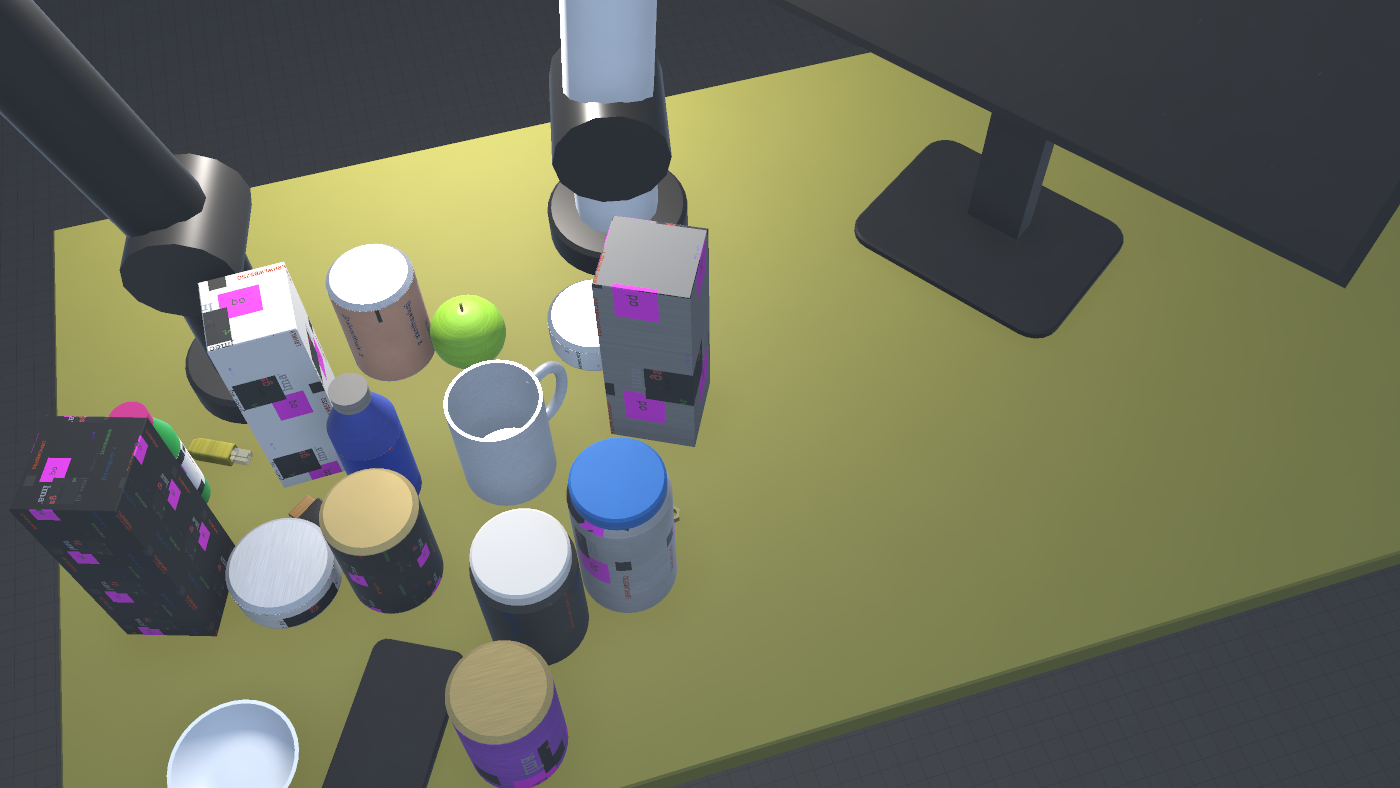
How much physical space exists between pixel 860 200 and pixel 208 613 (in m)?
0.707

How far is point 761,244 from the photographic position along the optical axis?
1.220 metres

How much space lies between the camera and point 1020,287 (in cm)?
117.3

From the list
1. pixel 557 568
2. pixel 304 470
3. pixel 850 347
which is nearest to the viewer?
pixel 557 568

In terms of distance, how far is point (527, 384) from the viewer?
3.383 feet

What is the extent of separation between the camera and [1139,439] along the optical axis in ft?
3.575

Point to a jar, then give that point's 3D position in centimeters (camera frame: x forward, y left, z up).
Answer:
(623, 524), at (88.3, 5.4, -9.2)

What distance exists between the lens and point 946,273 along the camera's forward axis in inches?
46.61

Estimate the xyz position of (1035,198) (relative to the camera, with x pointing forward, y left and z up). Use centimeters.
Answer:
(117.9, -31.4, 18.3)

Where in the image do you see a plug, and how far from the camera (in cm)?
(219, 452), 107.8 cm

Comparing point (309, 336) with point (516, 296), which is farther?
point (516, 296)

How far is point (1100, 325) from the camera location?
1160 mm

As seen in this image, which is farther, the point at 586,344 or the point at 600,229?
the point at 600,229

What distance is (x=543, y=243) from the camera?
4.017 ft

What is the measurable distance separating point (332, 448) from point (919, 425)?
0.502 meters

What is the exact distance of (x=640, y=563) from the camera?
3.057 ft

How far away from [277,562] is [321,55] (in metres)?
1.792

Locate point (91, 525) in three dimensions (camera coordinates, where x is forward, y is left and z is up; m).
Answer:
(0.846, 0.409, -0.088)

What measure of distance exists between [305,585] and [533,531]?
8.24 inches
